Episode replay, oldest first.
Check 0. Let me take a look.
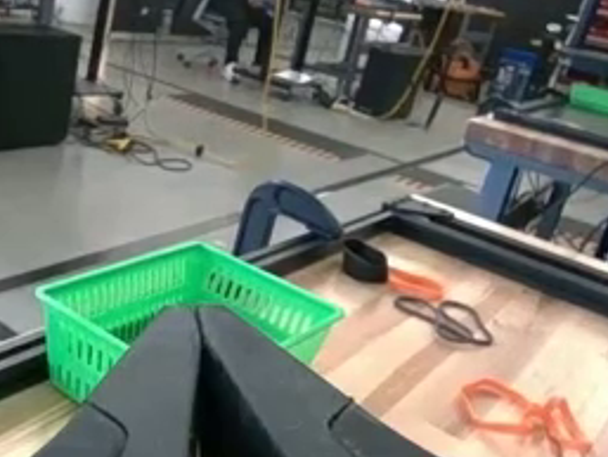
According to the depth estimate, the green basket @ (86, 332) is 37.0 cm from the camera.
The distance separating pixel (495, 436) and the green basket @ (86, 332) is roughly 26.3 cm.
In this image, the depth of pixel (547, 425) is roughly 52.7 cm.
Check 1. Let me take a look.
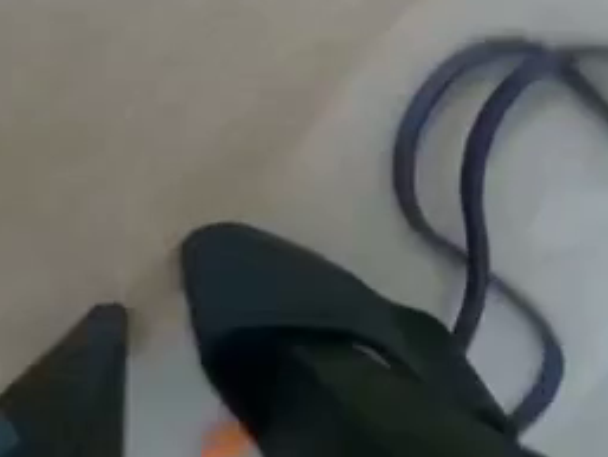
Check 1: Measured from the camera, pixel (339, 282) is 10.8 cm away.
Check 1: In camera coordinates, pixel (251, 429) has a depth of 10.7 cm.
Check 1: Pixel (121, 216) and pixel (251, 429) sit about 3.4 cm from each other.
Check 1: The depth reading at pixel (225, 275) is 10.1 cm.
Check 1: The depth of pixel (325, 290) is 10.4 cm.
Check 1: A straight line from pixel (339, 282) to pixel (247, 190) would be 1.8 cm long.
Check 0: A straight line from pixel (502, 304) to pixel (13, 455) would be 48.3 cm long.
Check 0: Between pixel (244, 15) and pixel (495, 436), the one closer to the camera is pixel (495, 436).
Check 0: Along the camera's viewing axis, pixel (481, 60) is 548.8 cm out.
